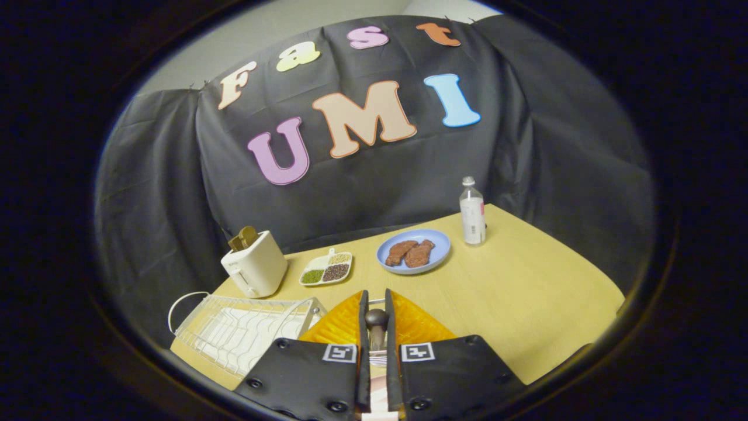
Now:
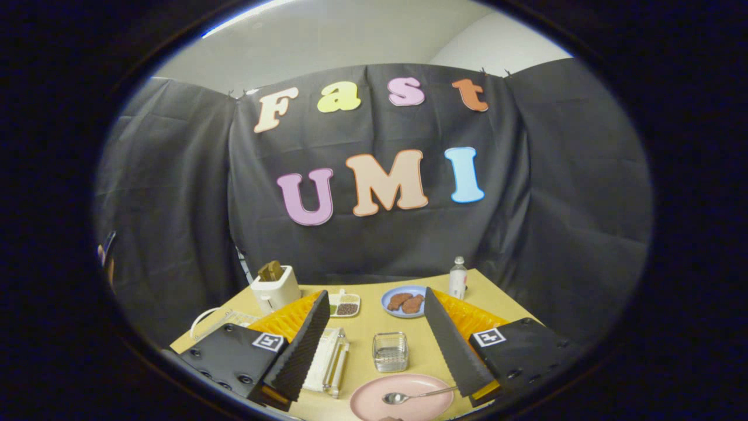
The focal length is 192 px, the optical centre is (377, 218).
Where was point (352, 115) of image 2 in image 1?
[313, 65]
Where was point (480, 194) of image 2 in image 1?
[476, 116]
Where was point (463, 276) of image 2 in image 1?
[478, 204]
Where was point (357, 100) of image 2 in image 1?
[317, 53]
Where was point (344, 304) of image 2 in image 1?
[333, 266]
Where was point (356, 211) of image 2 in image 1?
[334, 153]
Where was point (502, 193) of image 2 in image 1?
[501, 117]
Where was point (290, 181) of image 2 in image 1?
[260, 142]
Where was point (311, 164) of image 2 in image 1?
[278, 119]
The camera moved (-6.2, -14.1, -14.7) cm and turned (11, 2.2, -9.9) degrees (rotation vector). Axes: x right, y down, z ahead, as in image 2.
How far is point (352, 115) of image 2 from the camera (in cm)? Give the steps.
Same point in image 1: (313, 65)
Lens distortion: too large to triangulate
Estimated depth ~ 86.1 cm
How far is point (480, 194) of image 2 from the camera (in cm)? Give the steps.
Same point in image 1: (476, 116)
Lens distortion: too large to triangulate
Estimated depth ~ 87.8 cm
